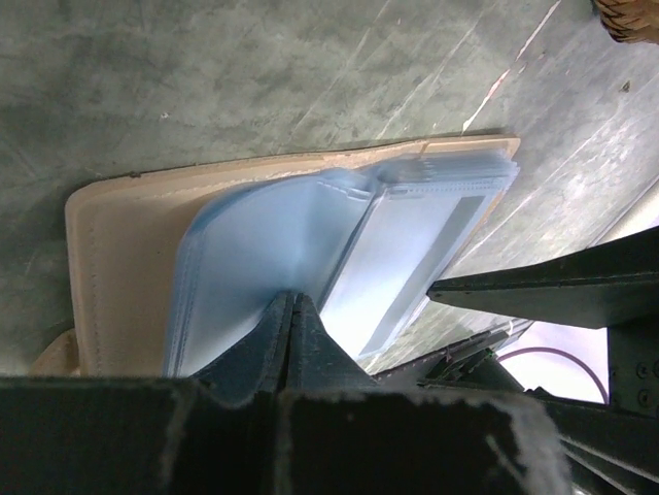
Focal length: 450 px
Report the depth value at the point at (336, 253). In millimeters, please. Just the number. 138
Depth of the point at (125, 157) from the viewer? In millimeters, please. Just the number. 80
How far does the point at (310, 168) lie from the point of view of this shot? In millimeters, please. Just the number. 112
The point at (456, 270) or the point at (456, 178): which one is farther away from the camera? point at (456, 270)
